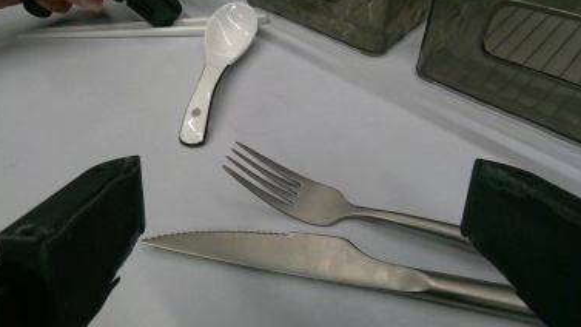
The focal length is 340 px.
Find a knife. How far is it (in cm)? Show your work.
Location: (316, 256)
Edge pixels: (339, 283), (347, 240)
Apparent span = sqrt((347 - 339)^2 + (283 - 240)^2) = 44 px
True span: about 1.8 cm
Distance = focal length * true span / apparent span = 340 * 1.8 / 44 = 13.9 cm
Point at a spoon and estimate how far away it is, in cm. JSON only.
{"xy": [230, 31], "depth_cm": 26.0}
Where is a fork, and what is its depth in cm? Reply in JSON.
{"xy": [307, 199], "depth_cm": 16.8}
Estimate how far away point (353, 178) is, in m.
0.173
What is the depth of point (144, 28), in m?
0.307
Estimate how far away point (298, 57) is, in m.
0.248
